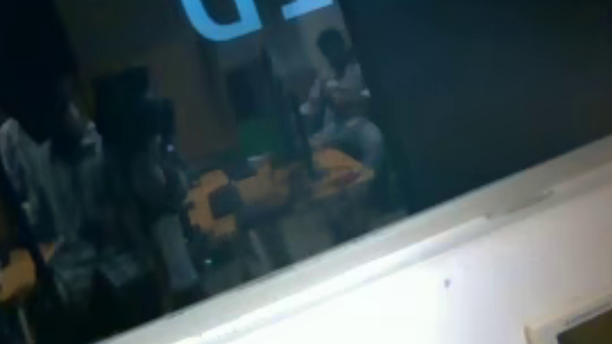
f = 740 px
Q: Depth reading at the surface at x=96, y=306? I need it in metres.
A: about 0.700 m
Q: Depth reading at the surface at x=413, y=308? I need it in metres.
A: about 0.706 m
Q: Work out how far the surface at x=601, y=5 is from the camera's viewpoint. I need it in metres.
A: about 0.770 m
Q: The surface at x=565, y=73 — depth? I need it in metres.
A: about 0.772 m
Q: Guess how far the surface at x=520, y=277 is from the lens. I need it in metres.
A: about 0.727 m
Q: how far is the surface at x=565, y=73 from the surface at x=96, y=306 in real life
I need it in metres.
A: about 0.530 m
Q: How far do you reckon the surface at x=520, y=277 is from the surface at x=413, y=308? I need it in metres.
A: about 0.114 m
